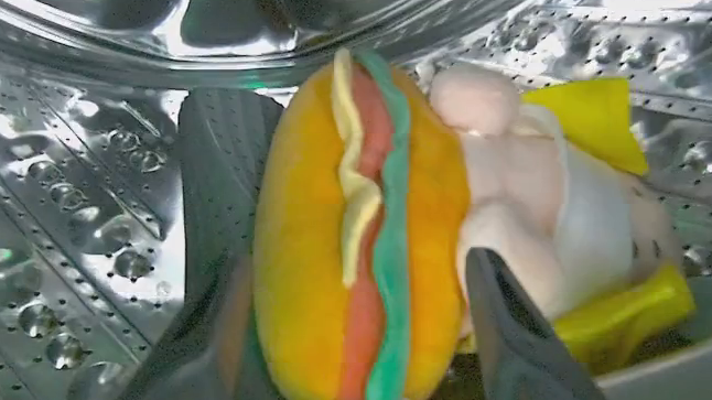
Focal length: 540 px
Where along the depth axis is the plush laundry at pixel (311,227), counting from the camera? Measure in mm. -> ~135mm
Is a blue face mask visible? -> No
Estimate depth: the spot at (359,83). Measure in mm. -> ~150mm
Where along the depth axis is the spot at (310,357), counting from the camera? Measure in mm. -> ~124mm
